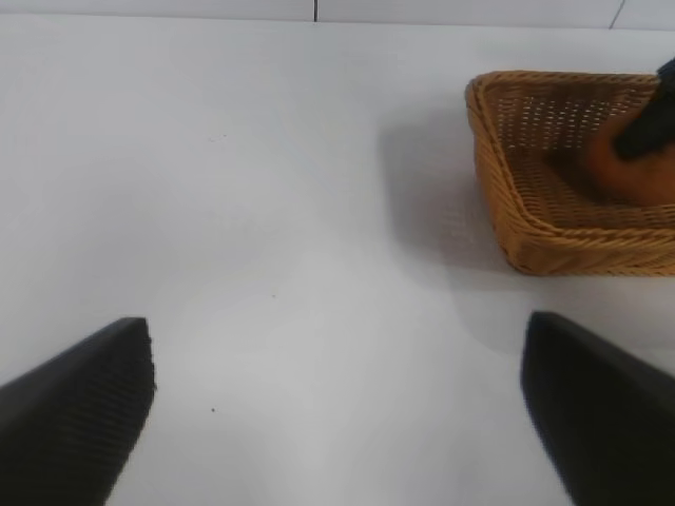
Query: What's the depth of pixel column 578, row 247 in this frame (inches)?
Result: 14.7 inches from the camera.
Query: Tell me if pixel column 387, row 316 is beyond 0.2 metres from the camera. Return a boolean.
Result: True
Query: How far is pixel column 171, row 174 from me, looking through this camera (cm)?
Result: Close to 50.3 centimetres.
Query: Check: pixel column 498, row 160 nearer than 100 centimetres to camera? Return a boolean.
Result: True
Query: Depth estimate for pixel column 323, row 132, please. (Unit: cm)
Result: That's 55.5 centimetres.
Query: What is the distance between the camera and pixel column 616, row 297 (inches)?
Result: Around 17.9 inches.
